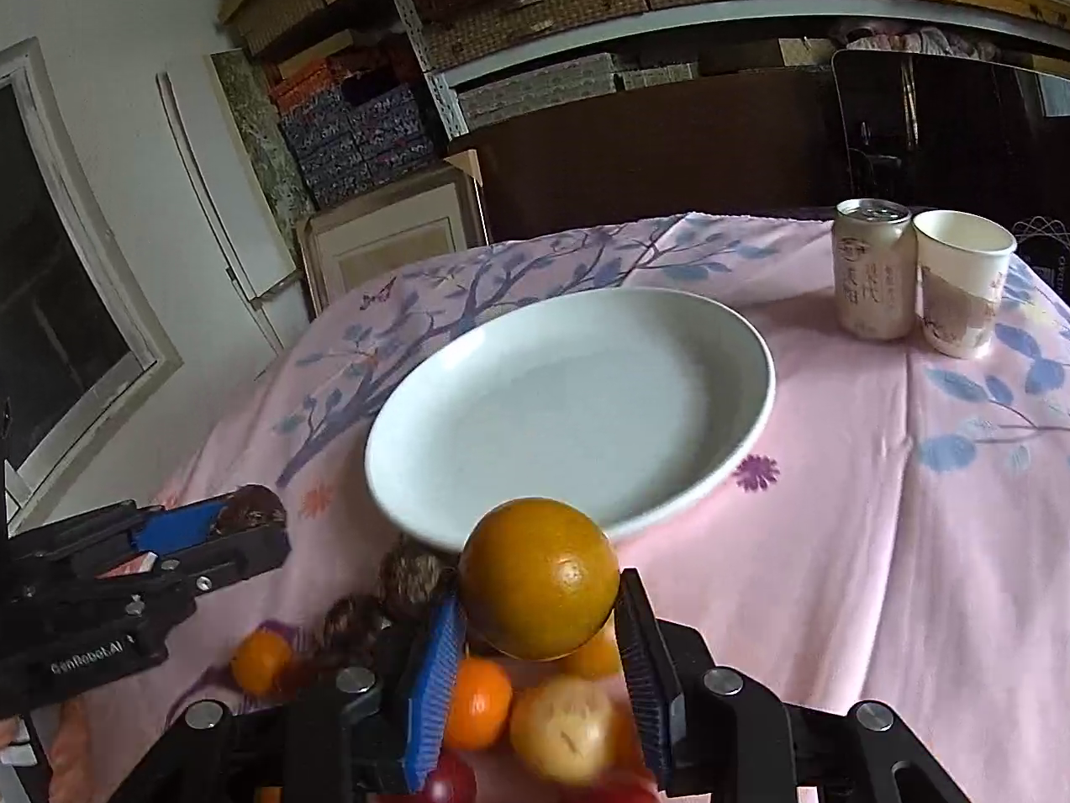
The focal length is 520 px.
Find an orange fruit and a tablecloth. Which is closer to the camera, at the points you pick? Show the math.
Orange fruit: pixel (539, 574), depth ≈ 10.6 cm
Tablecloth: pixel (959, 553), depth ≈ 17.5 cm
Depths: 10.6 < 17.5
Closer: orange fruit
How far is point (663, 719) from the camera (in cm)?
7.2
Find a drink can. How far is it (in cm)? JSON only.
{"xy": [875, 272], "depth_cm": 27.3}
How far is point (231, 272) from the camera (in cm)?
126.8
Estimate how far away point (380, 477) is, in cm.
30.0
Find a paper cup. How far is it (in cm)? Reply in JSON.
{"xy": [963, 284], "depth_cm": 22.4}
